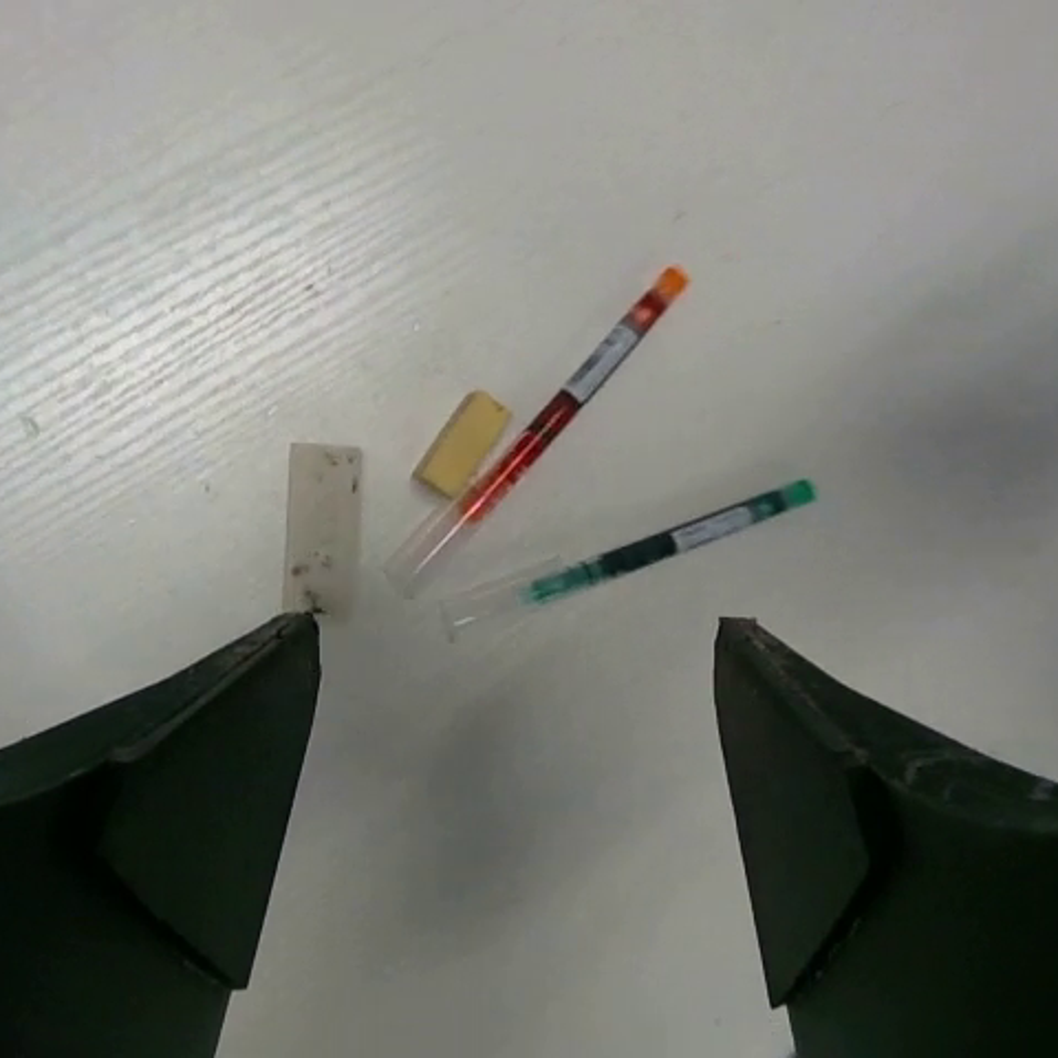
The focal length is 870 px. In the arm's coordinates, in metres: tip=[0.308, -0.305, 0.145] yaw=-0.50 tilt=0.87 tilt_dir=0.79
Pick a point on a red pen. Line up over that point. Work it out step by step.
Red pen: pixel (549, 419)
Where the gripper would land: (396, 562)
Gap right in the image: about 0.049 m
Gap up in the image: about 0.046 m
Image right, in the arm's axes = (cos(yaw), sin(yaw)) = (cos(-0.50), sin(-0.50)) = (0.878, -0.479)
Image up, in the arm's axes = (-sin(yaw), cos(yaw)) = (0.479, 0.878)
Move = gap right * image right + gap up * image up = 0.049 * (0.878, -0.479) + 0.046 * (0.479, 0.878) = (0.065, 0.017) m
Target = tip + move = (0.308, -0.305) + (0.065, 0.017) = (0.373, -0.288) m
Distance to move = sqrt(0.065^2 + 0.017^2) = 0.067 m
Already lined up (within 0.02 m)? 0.067 >= 0.02, so no
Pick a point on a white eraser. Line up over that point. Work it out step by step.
White eraser: pixel (320, 525)
Where the gripper would land: (396, 562)
Gap right in the image: about -0.024 m
Gap up in the image: about 0.012 m
Image right, in the arm's axes = (cos(yaw), sin(yaw)) = (cos(-0.50), sin(-0.50)) = (0.878, -0.479)
Image up, in the arm's axes = (-sin(yaw), cos(yaw)) = (0.479, 0.878)
Move = gap right * image right + gap up * image up = -0.024 * (0.878, -0.479) + 0.012 * (0.479, 0.878) = (-0.015, 0.022) m
Target = tip + move = (0.308, -0.305) + (-0.015, 0.022) = (0.293, -0.283) m
Distance to move = sqrt((-0.015)^2 + 0.022^2) = 0.027 m
Already lined up (within 0.02 m)? 0.027 >= 0.02, so no
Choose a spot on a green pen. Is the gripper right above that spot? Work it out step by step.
Green pen: pixel (638, 552)
Where the gripper would land: (396, 562)
Gap right in the image: about 0.082 m
Gap up in the image: about 0.002 m
Image right, in the arm's axes = (cos(yaw), sin(yaw)) = (cos(-0.50), sin(-0.50)) = (0.878, -0.479)
Image up, in the arm's axes = (-sin(yaw), cos(yaw)) = (0.479, 0.878)
Move = gap right * image right + gap up * image up = 0.082 * (0.878, -0.479) + 0.002 * (0.479, 0.878) = (0.073, -0.038) m
Target = tip + move = (0.308, -0.305) + (0.073, -0.038) = (0.381, -0.343) m
Distance to move = sqrt(0.073^2 + (-0.038)^2) = 0.082 m
Lined up (within 0.02 m)? 0.082 >= 0.02, so no
